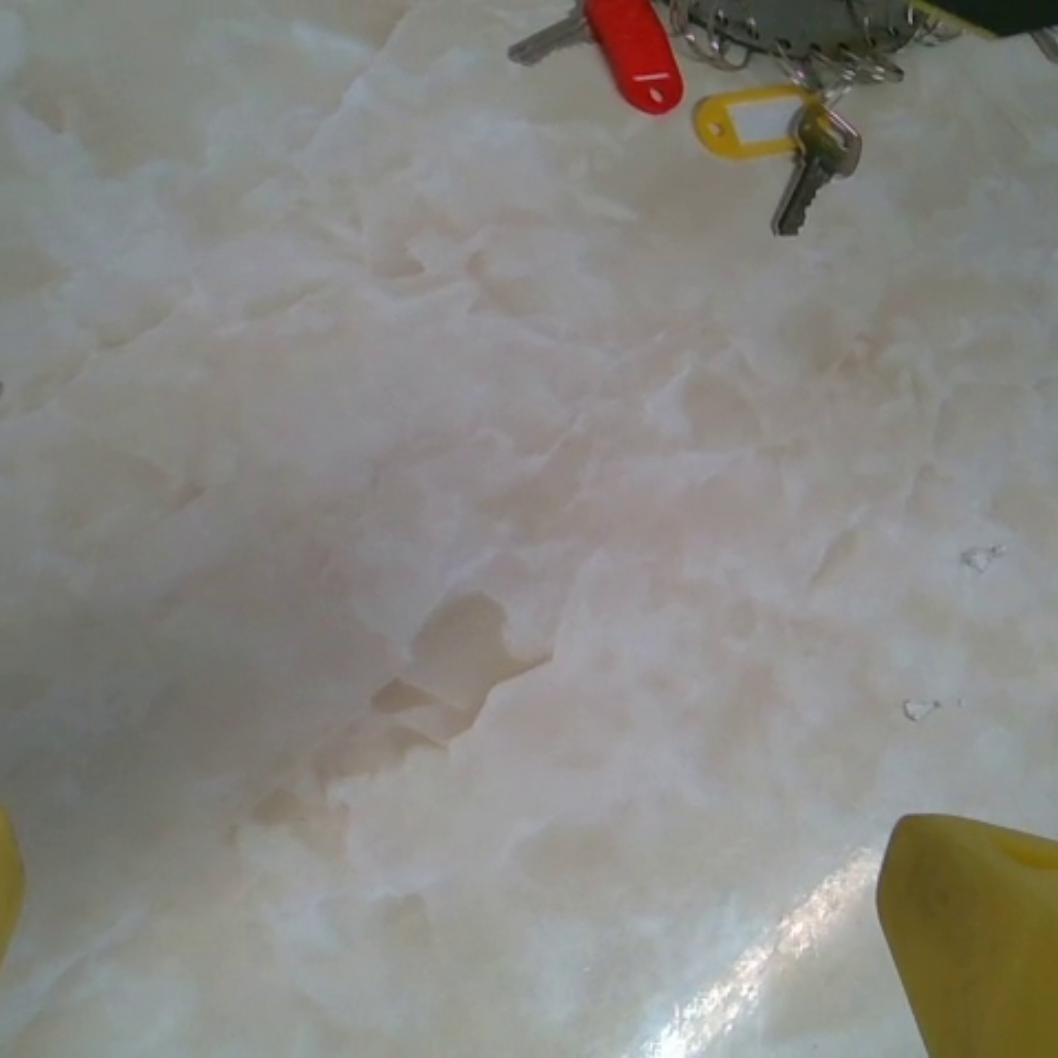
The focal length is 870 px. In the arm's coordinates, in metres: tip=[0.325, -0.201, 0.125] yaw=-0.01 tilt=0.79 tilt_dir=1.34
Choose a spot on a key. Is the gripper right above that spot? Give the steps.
Key: pixel (827, 142)
Going straight down, the gripper lands at: (341, 833)
Offset right in the picture ≈ 0.146 m
Offset up in the picture ≈ 0.212 m
Picture right, in the arm's axes = (cos(yaw), sin(yaw)) = (cos(-0.01), sin(-0.01)) = (1.000, -0.010)
Picture up, in the arm's axes = (-sin(yaw), cos(yaw)) = (0.010, 1.000)
Move = offset right × picture right + offset up × picture up = 0.146 × (1.000, -0.010) + 0.212 × (0.010, 1.000) = (0.148, 0.211) m
Goal = tip + move = (0.325, -0.201) + (0.148, 0.211) = (0.473, 0.010) m
Length of the move = √(0.148² + 0.211²) = 0.258 m
Lined up (within 0.02 m)? 0.258 ≥ 0.02, so no
